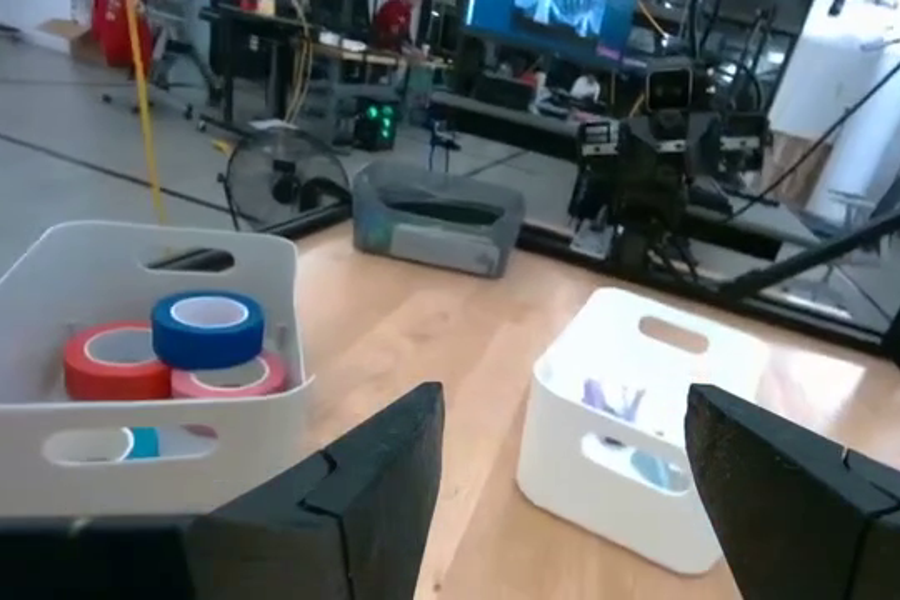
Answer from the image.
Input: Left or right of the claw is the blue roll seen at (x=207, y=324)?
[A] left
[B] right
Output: A
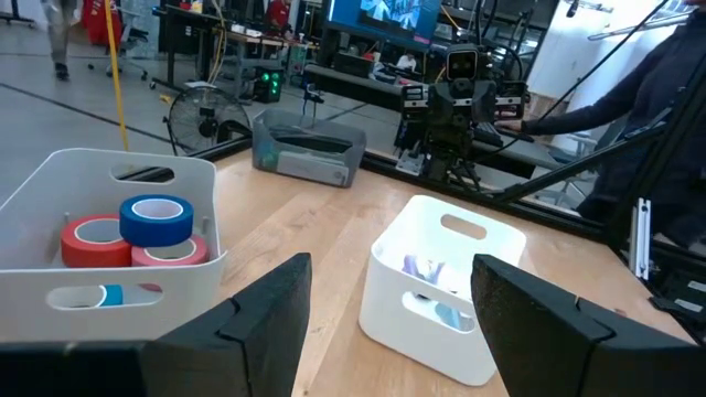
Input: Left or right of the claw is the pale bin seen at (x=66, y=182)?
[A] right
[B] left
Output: B
